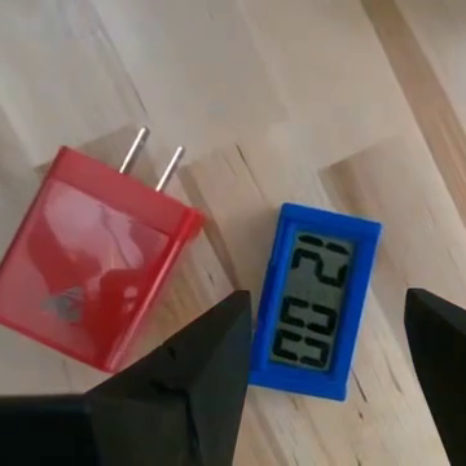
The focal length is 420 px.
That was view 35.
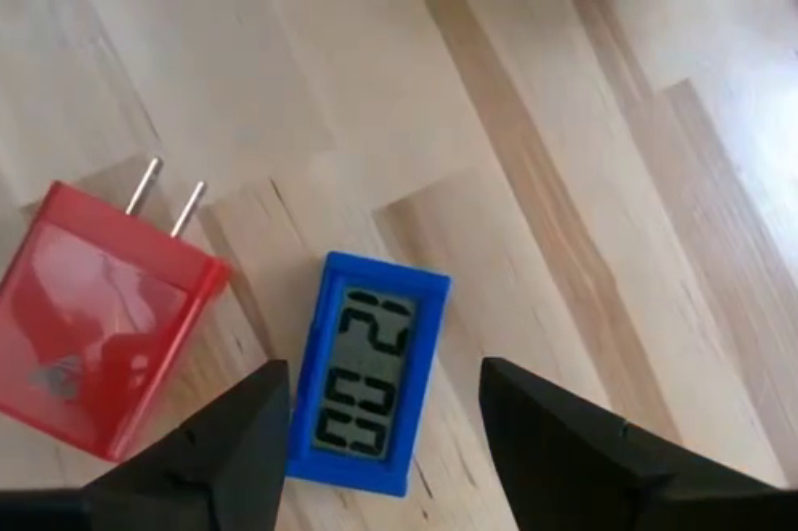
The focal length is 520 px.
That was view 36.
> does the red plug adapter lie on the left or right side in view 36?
Left.
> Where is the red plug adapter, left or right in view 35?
Left.
